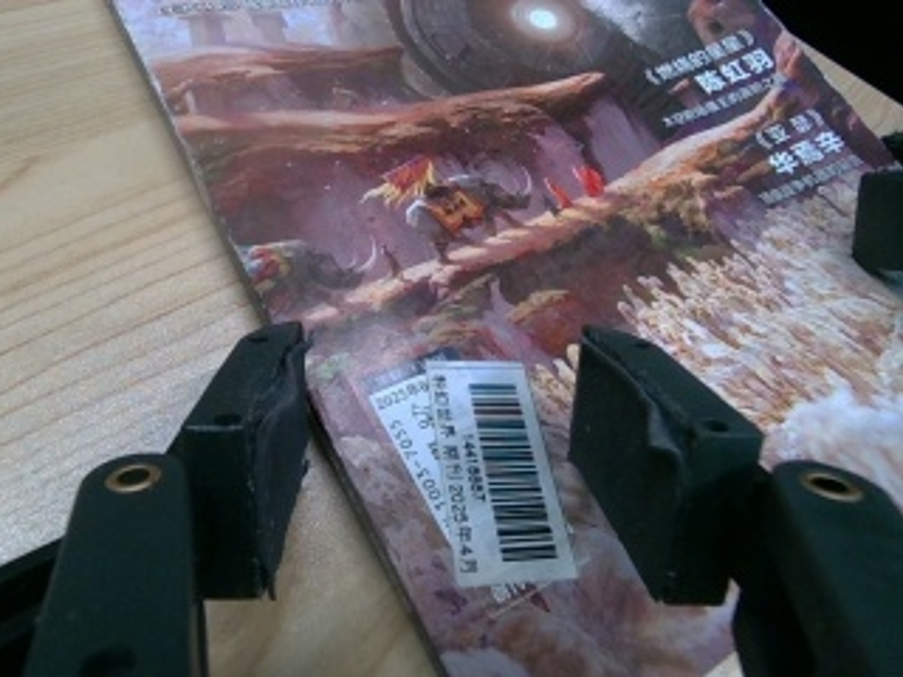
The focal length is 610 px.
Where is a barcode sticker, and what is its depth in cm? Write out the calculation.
Location: (498, 472)
Endpoints: (486, 363), (516, 578)
Size in pixels = √((516 − 486)² + (578 − 363)²) = 217 px
Actual size ≈ 3.2 cm
Distance from the camera = focal length × actual size / size in pixels = 610 × 3.2 / 217 = 9.0 cm
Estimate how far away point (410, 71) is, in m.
0.158
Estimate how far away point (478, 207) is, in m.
0.125
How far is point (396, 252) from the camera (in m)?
0.110
